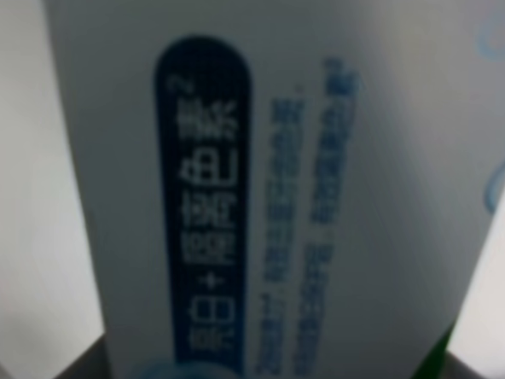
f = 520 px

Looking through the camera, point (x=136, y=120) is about 7.0 centimetres away.
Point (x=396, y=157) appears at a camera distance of 7.3 centimetres.
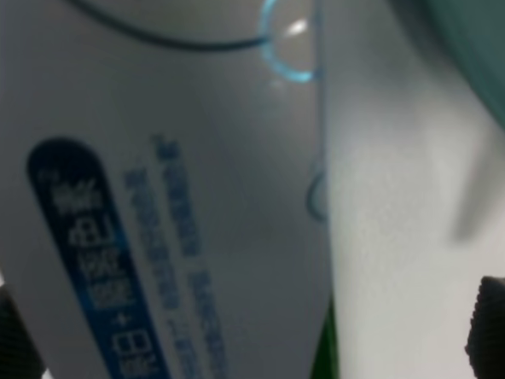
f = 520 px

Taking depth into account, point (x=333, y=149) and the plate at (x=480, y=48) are 3.9 centimetres apart.
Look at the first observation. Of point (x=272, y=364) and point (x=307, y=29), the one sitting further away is point (x=272, y=364).
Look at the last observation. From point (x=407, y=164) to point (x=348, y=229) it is 2.3 centimetres.
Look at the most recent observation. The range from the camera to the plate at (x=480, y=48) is 11.5 centimetres.
